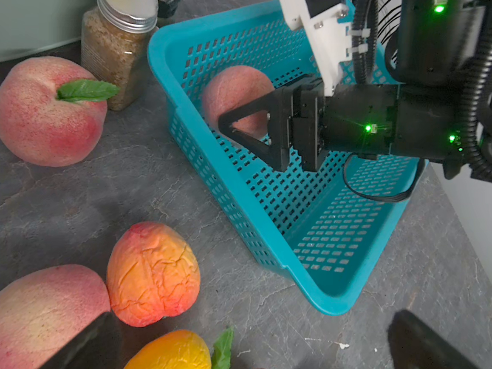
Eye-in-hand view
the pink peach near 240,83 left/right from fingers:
Left: 13 millimeters.
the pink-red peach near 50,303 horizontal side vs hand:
Left.
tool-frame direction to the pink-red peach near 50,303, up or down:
Down.
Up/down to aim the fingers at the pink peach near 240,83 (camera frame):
Up.
